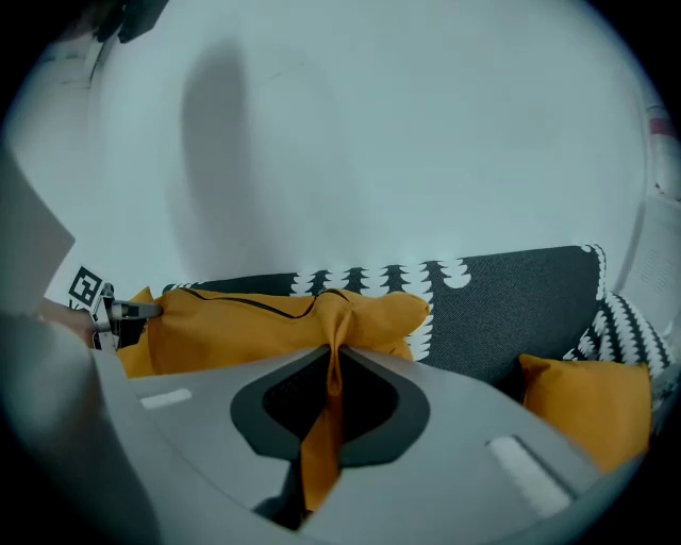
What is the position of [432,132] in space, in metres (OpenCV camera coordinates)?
(0.144, -0.211, 0.179)

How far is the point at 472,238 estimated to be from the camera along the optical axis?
0.776 feet

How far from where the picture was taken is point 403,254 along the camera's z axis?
10.92 inches

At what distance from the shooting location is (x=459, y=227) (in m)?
0.23

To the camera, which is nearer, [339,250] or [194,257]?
[339,250]

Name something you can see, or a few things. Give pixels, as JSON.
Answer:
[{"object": "dark backrest", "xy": [511, 309]}]

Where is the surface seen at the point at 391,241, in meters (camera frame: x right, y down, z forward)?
(0.092, -0.050, 0.272)

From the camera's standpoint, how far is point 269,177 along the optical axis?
26.1 cm

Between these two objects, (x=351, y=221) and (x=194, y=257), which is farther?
(x=194, y=257)

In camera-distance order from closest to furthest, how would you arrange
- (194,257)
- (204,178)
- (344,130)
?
(344,130), (204,178), (194,257)

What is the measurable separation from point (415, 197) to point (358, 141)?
12.8cm

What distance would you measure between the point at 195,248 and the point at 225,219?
18.6cm

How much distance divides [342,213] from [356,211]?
2.6cm

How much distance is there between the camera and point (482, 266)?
0.748ft

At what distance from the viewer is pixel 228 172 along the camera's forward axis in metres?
0.27

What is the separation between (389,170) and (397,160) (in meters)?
0.02

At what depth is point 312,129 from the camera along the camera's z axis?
0.21m

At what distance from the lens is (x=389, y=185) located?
0.762ft
